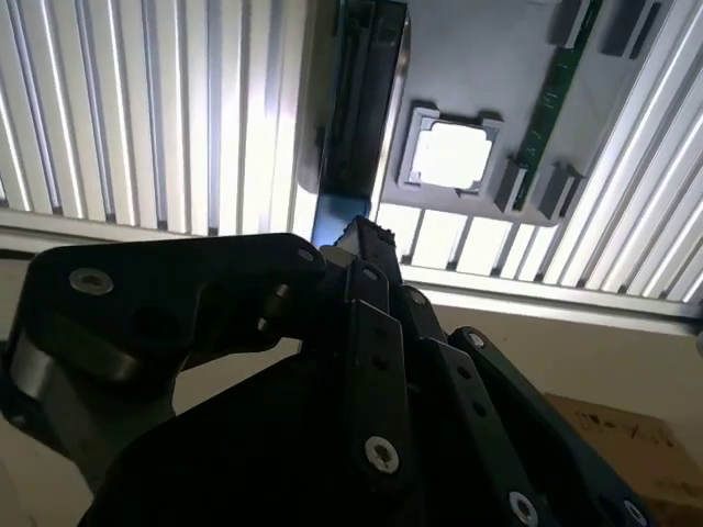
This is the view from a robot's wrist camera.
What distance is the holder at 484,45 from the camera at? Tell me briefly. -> Close to 27.0 centimetres.
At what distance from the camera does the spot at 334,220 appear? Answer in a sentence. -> That's 16.7 centimetres.
